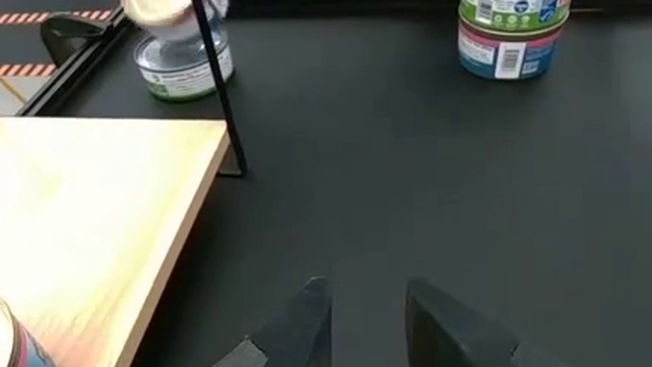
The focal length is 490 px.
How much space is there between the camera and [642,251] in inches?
11.15

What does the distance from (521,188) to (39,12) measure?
317.8 cm

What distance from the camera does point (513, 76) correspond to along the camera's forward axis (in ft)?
1.360

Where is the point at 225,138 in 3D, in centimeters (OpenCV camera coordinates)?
(-6.7, -3.0, 33.1)

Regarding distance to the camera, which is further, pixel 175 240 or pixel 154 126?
pixel 154 126

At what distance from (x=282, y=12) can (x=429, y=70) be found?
0.646 feet

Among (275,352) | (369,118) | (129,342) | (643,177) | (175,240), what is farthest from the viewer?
(369,118)

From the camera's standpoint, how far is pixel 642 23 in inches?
18.33

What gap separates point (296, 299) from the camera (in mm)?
92

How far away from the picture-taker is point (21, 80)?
2.260 meters

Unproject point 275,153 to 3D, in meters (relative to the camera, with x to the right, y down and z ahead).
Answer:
(-0.039, -0.023, 0.382)

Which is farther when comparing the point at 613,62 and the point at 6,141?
the point at 613,62

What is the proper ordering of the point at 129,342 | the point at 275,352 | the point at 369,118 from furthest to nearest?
the point at 369,118 → the point at 129,342 → the point at 275,352

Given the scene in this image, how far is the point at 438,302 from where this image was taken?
8.9 cm

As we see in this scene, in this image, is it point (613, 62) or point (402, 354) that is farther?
point (613, 62)

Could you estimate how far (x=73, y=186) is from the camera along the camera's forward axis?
304mm

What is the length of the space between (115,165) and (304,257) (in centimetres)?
13.6

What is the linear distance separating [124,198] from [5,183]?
0.090 metres

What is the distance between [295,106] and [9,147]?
0.215 metres

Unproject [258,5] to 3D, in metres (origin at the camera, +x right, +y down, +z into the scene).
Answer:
(-0.075, -0.196, 0.556)

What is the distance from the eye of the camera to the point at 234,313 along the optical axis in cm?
27.8

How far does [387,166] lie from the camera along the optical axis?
0.358 metres

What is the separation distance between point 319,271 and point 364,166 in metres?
0.097
